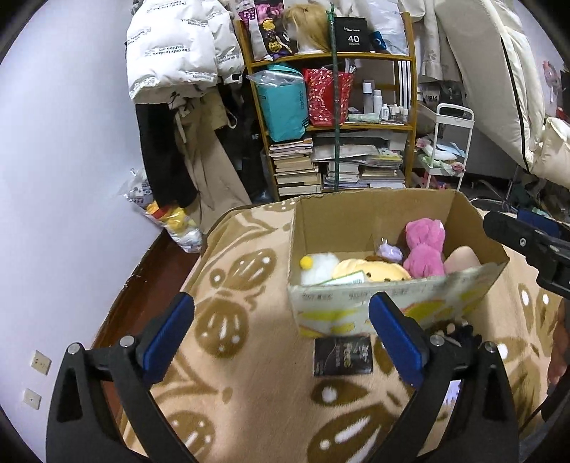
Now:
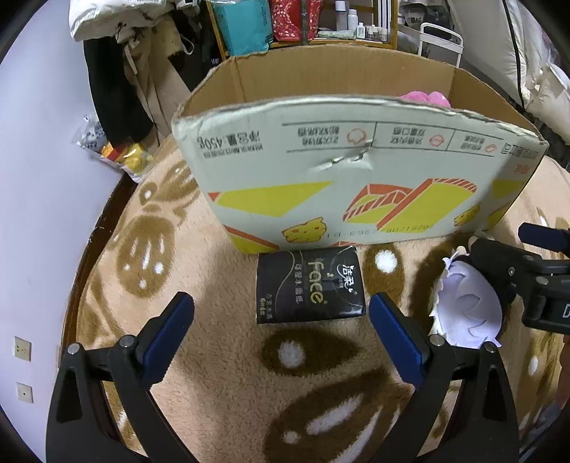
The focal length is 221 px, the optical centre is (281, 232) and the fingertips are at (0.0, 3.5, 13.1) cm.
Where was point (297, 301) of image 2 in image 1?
[336, 365]
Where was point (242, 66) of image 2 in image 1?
[305, 205]
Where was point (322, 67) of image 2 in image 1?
[359, 207]
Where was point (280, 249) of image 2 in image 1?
[328, 336]
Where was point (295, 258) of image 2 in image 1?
[336, 341]
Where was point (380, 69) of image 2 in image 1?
[399, 205]
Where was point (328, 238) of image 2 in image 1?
[355, 330]
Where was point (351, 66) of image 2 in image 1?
[378, 206]
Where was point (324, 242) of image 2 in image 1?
[352, 332]
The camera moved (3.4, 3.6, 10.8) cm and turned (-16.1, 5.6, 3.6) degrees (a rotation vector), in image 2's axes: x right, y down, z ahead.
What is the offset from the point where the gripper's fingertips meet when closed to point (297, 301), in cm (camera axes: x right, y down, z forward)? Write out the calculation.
In image 1: (336, 365)
Lens distortion: too large to triangulate
Depth by eye ≈ 12.0 cm
Right of the camera ≈ 0.9 cm
Down from the camera ≈ 3.9 cm
From the fingertips = (right, down, depth) − fingertips = (0.9, 3.9, 12.0) − (0.0, 3.5, 13.1) = (0.9, 0.4, -1.1) cm
Would closing now pinch that exact spot? yes
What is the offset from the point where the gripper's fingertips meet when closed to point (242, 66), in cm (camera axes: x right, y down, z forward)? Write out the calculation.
In image 1: (305, 205)
Lens distortion: too large to triangulate
Depth by eye ≈ 15.6 cm
Right of the camera ≈ -3.5 cm
Down from the camera ≈ -15.0 cm
From the fingertips = (right, down, depth) − fingertips = (-3.5, -15.0, 15.6) − (0.0, 3.5, 13.1) = (-3.5, -18.5, 2.5) cm
Would closing now pinch that exact spot? no
